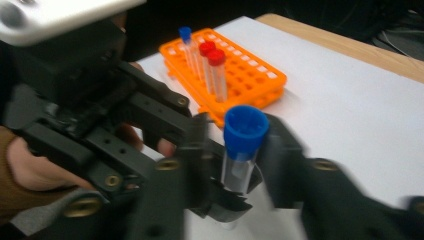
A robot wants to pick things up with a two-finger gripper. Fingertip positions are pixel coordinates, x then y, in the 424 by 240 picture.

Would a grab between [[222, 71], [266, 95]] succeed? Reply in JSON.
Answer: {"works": false, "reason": "finger_hits_object"}

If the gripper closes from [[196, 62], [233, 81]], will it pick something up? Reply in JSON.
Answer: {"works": true}

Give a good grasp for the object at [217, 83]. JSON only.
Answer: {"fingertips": [[198, 76], [228, 64]]}

